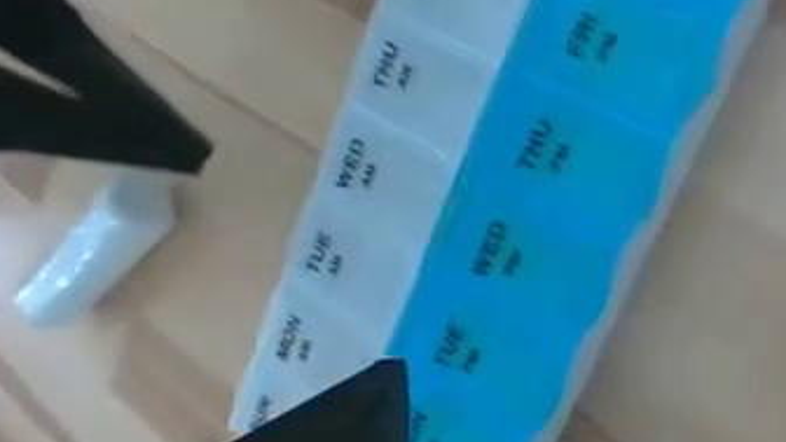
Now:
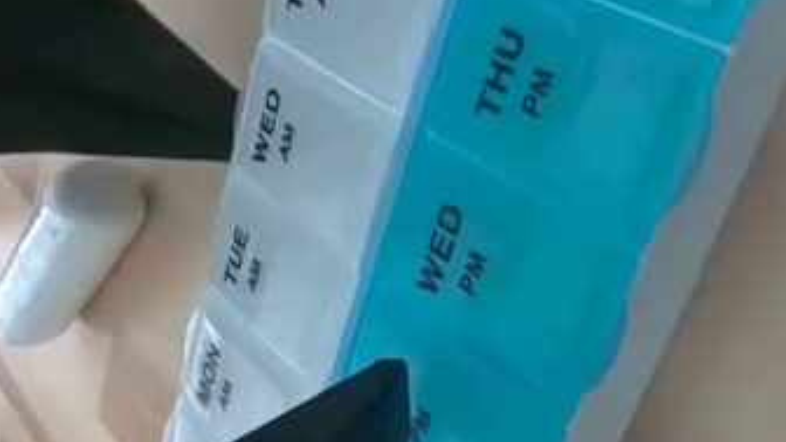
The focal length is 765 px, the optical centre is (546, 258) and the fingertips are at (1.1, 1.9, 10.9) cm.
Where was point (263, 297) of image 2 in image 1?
[343, 280]
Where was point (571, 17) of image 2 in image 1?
[581, 115]
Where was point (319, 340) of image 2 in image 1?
[385, 312]
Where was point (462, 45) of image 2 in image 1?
[507, 125]
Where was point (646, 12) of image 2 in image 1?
[627, 119]
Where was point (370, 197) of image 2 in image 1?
[432, 215]
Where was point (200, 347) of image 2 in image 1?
[280, 317]
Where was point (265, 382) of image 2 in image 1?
[343, 341]
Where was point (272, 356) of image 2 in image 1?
[349, 323]
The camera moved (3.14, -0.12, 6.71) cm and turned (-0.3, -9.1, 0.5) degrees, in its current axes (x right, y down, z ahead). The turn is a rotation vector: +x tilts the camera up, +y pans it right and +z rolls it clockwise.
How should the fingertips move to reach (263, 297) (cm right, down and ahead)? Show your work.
Same point in image 1: (343, 280)
Lens distortion: small
Without the rotation = (343, 280) rotated by (0.3, 9.1, -0.5) degrees = (469, 277)
Shift in x = 469 − 263 = 206 px
Pixels from centre = 469 − 546 = -77 px
Depth = (focal length × move right − pixels from centre × move ahead) ÷ shift = (765 × 3.14 − (-77) × 6.71) ÷ 206 = (2402.1 − (-516.67)) ÷ 206 = 2918.77 ÷ 206 = 14.2 cm
Right of the camera = (x − centre x) × depth ÷ focal length = (263 − 546) × 14.2 ÷ 765 = -5.3 cm
Down from the camera = (y − centre y) × depth ÷ focal length = (297 − 258) × 14.2 ÷ 765 = 0.7 cm
Offset = (right, down, depth) − fingertips = (-5.3, 0.7, 14.2) − (1.1, 1.9, 10.9) = (-6.4, -1.2, 3.3) cm
Between the fingers? no
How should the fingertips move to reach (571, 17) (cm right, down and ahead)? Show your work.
Same point in image 1: (581, 115)
Lens distortion: small
Without the rotation = (581, 115) rotated by (0.3, 9.1, -0.5) degrees = (703, 107)
Shift in x = 703 − 571 = 132 px
Pixels from centre = 703 − 546 = 157 px
Depth = (focal length × move right − pixels from centre × move ahead) ÷ shift = (765 × 3.14 − 157 × 6.71) ÷ 132 = (2402.1 − 1053.47) ÷ 132 = 1348.63 ÷ 132 = 10.2 cm
Right of the camera = (x − centre x) × depth ÷ focal length = (571 − 546) × 10.2 ÷ 765 = 0.3 cm
Down from the camera = (y − centre y) × depth ÷ focal length = (17 − 258) × 10.2 ÷ 765 = -3.2 cm
Offset = (right, down, depth) − fingertips = (0.3, -3.2, 10.2) − (1.1, 1.9, 10.9) = (-0.8, -5.1, -0.7) cm
Between the fingers? no
